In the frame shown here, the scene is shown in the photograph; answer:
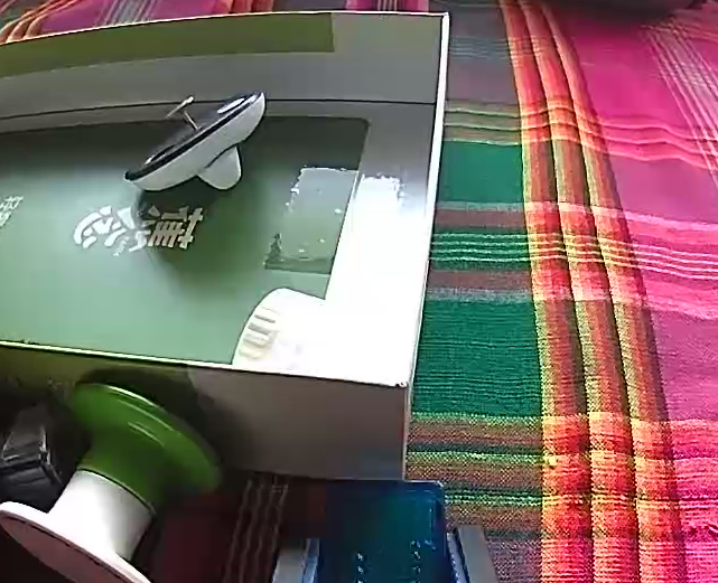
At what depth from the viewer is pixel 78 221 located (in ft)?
0.657

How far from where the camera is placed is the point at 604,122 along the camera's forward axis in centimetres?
23.8

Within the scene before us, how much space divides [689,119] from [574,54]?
0.063m

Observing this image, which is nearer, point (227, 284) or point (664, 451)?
point (664, 451)

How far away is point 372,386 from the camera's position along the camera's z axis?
112 mm

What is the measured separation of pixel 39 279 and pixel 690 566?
0.180 m

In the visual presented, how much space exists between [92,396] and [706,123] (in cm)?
23.7

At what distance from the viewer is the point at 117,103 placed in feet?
0.799

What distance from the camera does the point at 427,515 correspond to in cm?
11.6

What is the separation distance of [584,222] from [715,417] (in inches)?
2.85

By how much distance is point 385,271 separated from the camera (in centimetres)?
17.6

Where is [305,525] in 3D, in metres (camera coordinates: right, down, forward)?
(-0.011, 0.046, 0.130)

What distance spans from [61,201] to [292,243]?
0.083m

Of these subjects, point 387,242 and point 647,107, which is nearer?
point 387,242

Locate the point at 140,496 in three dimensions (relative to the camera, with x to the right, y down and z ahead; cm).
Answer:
(-3.9, 3.6, 11.4)

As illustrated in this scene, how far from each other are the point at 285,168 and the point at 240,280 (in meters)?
0.049

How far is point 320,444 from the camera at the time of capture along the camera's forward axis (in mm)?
124

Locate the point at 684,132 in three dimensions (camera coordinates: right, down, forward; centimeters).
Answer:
(12.1, -6.3, 23.5)

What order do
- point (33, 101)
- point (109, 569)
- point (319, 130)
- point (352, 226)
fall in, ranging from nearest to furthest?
point (109, 569), point (352, 226), point (319, 130), point (33, 101)

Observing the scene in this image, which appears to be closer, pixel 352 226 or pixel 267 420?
pixel 267 420

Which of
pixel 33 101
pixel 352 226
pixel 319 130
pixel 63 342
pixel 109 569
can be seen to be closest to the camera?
pixel 109 569

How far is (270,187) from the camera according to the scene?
0.204 meters

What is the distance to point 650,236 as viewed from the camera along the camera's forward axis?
0.624 feet
